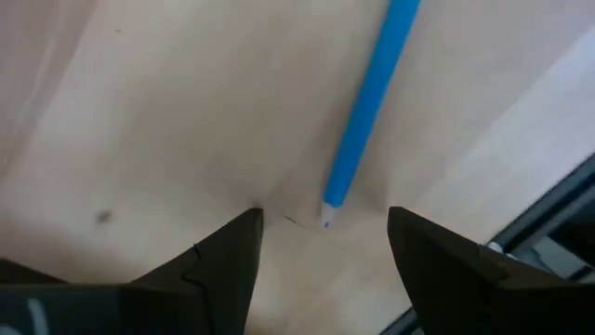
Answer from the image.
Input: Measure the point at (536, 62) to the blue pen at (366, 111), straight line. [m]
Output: 0.066 m
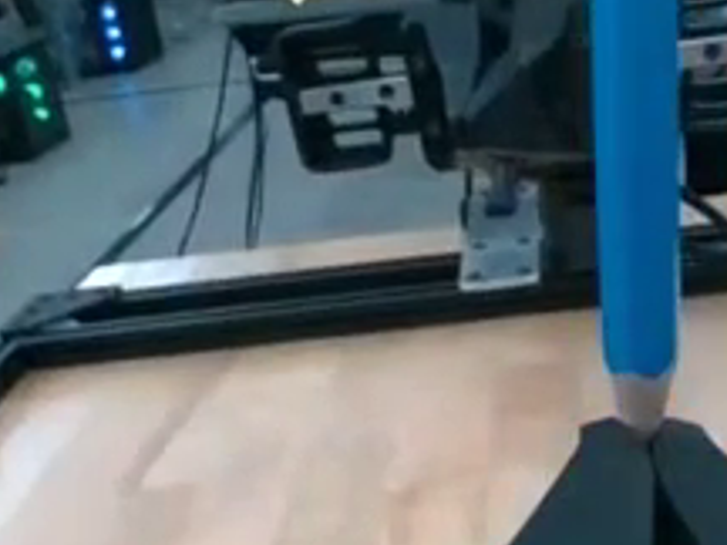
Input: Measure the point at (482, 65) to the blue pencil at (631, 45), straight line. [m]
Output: 0.284 m
